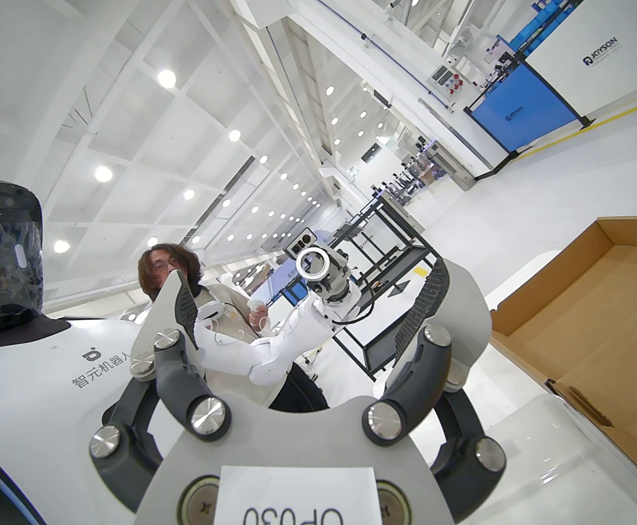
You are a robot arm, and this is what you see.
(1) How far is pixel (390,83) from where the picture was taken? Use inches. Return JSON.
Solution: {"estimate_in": 127}
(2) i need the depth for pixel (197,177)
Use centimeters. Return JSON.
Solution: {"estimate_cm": 411}
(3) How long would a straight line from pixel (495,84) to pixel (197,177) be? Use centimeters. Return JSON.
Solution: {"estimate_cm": 462}
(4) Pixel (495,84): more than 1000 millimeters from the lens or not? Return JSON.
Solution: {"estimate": true}
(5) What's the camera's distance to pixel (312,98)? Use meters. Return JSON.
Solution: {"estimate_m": 4.58}
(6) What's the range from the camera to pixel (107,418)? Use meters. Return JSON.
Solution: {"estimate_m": 0.28}
